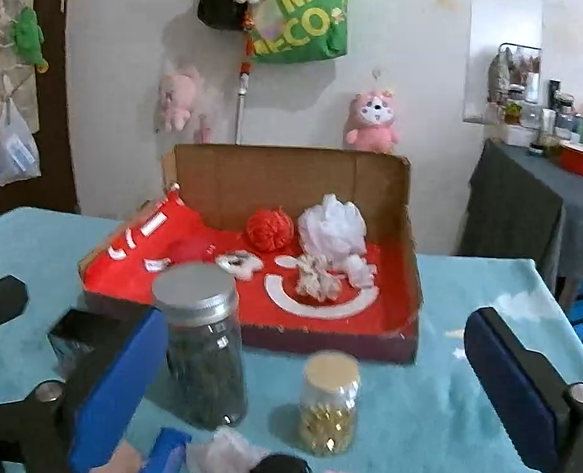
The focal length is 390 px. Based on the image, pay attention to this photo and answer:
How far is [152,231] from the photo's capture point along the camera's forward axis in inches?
20.96

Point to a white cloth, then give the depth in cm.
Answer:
(218, 458), 23.6 cm

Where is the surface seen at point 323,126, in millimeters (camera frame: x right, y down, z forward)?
(119, -410, 1402)

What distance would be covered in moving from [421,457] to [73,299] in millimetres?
420

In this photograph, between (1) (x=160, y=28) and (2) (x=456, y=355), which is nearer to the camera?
(2) (x=456, y=355)

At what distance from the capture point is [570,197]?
69.3 centimetres

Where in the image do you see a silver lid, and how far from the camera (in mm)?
(195, 291), 241 mm

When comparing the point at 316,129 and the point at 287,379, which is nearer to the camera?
the point at 287,379

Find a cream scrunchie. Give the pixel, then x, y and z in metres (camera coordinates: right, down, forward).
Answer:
(316, 282), at (0.028, 0.051, 0.428)

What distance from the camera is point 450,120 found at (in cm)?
128.9

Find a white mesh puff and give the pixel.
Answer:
[332,228]

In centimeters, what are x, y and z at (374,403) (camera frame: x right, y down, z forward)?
(6.9, 14.6, 30.8)

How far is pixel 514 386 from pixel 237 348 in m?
0.21

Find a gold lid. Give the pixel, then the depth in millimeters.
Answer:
(332, 371), 244 millimeters

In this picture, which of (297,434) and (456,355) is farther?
(456,355)

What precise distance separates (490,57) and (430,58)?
0.767ft

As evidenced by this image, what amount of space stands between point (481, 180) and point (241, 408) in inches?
49.90

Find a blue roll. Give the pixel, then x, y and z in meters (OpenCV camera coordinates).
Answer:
[159,471], at (-0.093, 0.166, 0.224)

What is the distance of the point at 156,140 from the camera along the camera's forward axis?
1.57 metres

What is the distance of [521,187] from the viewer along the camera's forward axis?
915mm

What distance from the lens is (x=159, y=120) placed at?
1527 millimetres

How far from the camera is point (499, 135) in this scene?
1227 mm

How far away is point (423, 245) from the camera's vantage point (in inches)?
59.60
